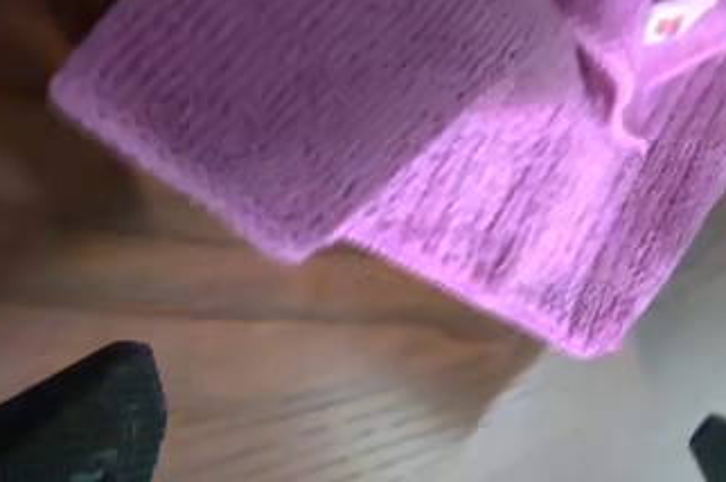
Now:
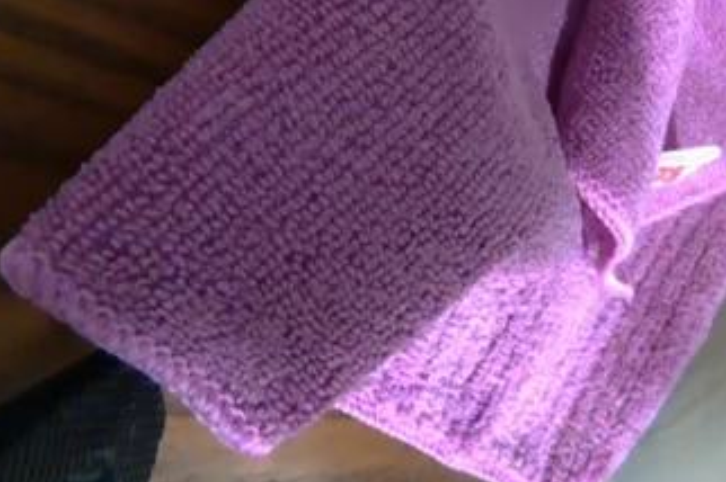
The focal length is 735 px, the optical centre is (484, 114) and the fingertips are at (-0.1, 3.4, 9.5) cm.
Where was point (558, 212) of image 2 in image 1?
[547, 41]
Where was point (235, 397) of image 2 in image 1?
[267, 210]
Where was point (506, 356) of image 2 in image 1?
[524, 205]
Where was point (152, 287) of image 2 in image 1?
[181, 106]
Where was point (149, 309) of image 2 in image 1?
[182, 128]
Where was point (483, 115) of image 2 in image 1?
out of view
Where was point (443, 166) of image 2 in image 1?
out of view
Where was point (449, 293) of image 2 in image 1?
[448, 114]
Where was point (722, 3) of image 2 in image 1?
out of view
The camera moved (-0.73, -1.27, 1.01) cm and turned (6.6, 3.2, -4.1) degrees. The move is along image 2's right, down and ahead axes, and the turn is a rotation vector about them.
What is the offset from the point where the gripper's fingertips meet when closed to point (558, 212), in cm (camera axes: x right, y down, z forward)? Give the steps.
Match in image 1: (547, 41)
Lens distortion: small
Corrected for the turn = (547, 41) rotated by (-6.6, -3.2, 4.1) degrees = (508, 129)
Shift in y = 129 - 212 = -83 px
Pixels from centre = 129 - 114 = 15 px
Depth = (focal length * move down - pixels from centre * move ahead) / shift = (735 * (-1.27) - 15 * 1.01) / (-83) = (-933.45 - 15.15) / (-83) = -948.6 / (-83) = 11.4 cm
Right of the camera = (x - centre x) * depth / focal length = (558 - 484) * 11.4 / 735 = 1.1 cm
Down from the camera = (y - centre y) * depth / focal length = (212 - 114) * 11.4 / 735 = 1.5 cm
From the fingertips = (right, down, depth) - fingertips = (1.1, 1.5, 11.4) - (-0.1, 3.4, 9.5) = (1.2, -1.9, 1.9) cm
Is that point where the fingertips would close? no
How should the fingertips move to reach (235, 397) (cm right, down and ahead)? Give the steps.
Match in image 1: (267, 210)
Lens distortion: small
Corrected for the turn = (267, 210) rotated by (-6.6, -3.2, 4.1) degrees = (207, 282)
Shift in y = 282 - 397 = -115 px
Pixels from centre = 282 - 114 = 168 px
Depth = (focal length * move down - pixels from centre * move ahead) / shift = (735 * (-1.27) - 168 * 1.01) / (-115) = (-933.45 - 169.68) / (-115) = -1103.13 / (-115) = 9.6 cm
Right of the camera = (x - centre x) * depth / focal length = (235 - 484) * 9.6 / 735 = -3.3 cm
Down from the camera = (y - centre y) * depth / focal length = (397 - 114) * 9.6 / 735 = 3.7 cm
From the fingertips = (right, down, depth) - fingertips = (-3.3, 3.7, 9.6) - (-0.1, 3.4, 9.5) = (-3.2, 0.3, 0.1) cm
Is that point where the fingertips would close? maybe
